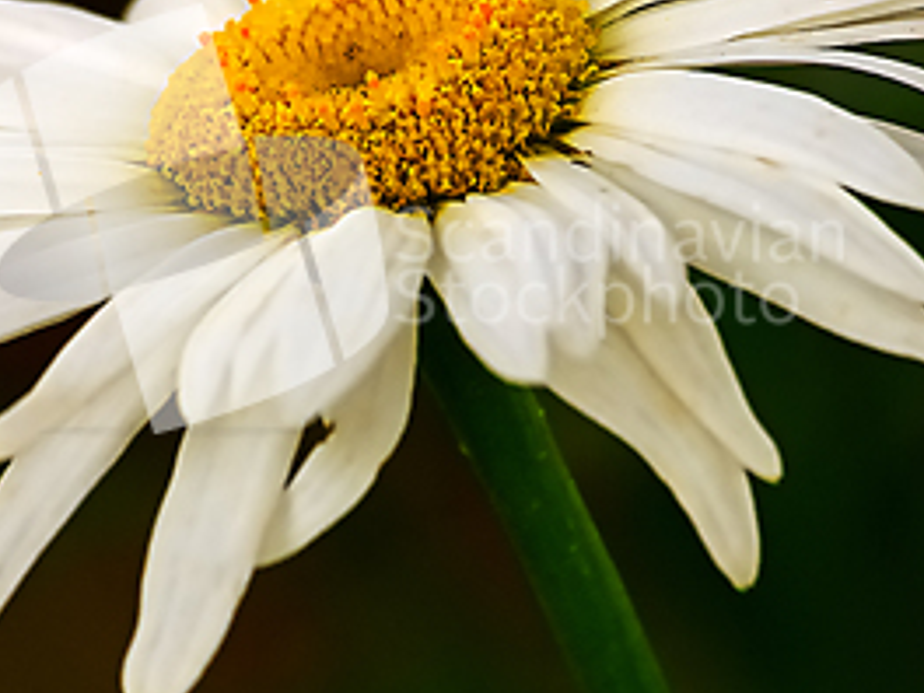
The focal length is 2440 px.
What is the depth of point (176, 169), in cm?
12.1
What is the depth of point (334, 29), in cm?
12.3
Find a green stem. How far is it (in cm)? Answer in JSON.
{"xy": [575, 582], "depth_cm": 11.3}
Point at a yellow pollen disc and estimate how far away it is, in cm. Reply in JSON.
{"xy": [372, 89], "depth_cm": 11.7}
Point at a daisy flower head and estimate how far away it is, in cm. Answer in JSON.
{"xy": [386, 155], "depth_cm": 11.4}
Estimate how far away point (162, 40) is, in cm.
13.7
